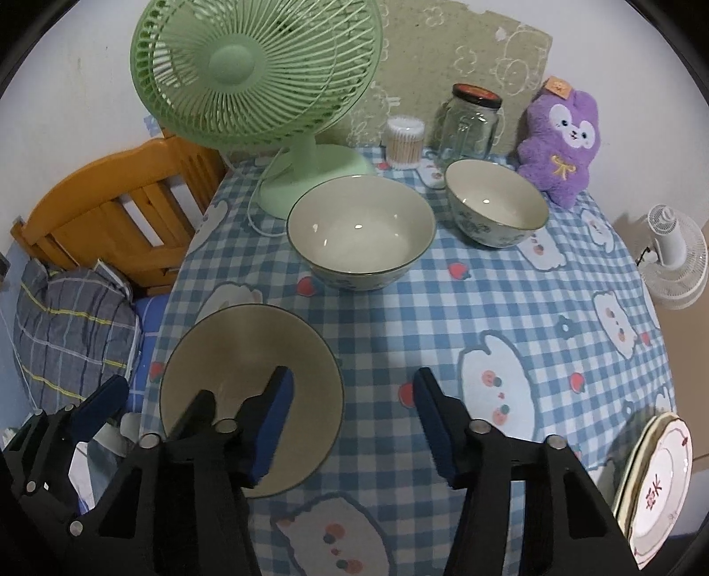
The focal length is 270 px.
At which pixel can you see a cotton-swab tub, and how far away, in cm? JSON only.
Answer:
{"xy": [403, 142], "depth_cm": 32.9}

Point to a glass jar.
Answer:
[469, 124]

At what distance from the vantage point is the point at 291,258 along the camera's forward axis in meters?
0.292

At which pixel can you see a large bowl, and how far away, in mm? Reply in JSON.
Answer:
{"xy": [359, 230], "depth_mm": 269}

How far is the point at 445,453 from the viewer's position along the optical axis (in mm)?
70

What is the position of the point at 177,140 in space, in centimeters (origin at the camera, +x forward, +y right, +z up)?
(31.9, -28.7, 26.9)

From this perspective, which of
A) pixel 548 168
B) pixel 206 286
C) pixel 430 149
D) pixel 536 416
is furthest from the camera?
pixel 430 149

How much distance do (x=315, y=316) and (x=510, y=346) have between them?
193mm

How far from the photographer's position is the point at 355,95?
185mm

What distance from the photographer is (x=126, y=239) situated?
0.520m

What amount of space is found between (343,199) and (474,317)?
175 millimetres

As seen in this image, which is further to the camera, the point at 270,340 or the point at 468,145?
the point at 468,145

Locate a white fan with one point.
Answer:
(673, 257)

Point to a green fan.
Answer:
(257, 71)

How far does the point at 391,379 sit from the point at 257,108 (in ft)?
0.820

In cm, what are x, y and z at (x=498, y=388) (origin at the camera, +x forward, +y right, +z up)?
(21.3, 13.2, -7.6)

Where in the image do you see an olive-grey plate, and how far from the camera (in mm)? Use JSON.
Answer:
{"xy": [239, 350], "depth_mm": 186}

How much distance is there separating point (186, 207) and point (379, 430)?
0.567m

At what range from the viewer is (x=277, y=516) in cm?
16.6

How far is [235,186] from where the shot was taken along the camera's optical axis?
37.1cm

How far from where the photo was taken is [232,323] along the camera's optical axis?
0.179 metres

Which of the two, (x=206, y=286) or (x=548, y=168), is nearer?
(x=206, y=286)

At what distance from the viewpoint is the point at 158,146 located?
324mm
